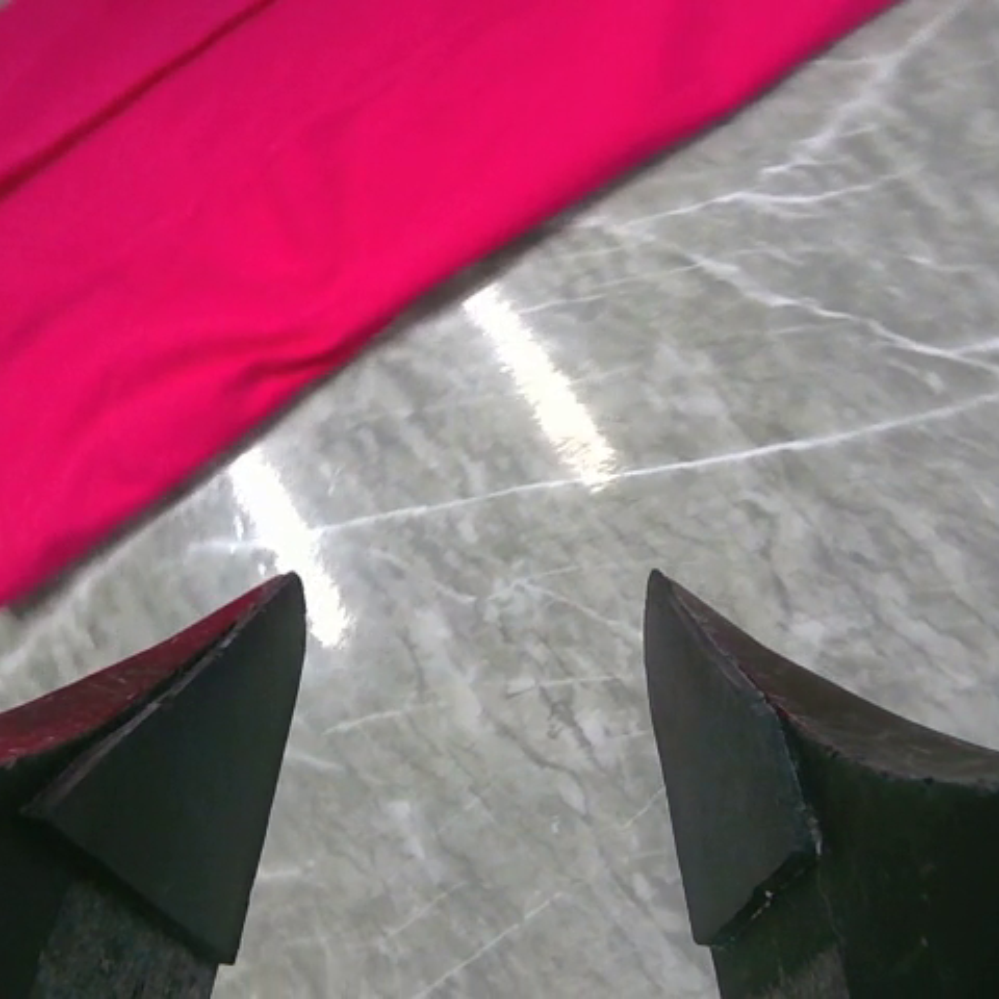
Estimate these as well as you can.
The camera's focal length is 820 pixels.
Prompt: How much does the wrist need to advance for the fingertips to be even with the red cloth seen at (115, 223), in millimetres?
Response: 242 mm

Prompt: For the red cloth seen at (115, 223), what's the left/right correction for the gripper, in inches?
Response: 7 in to the left

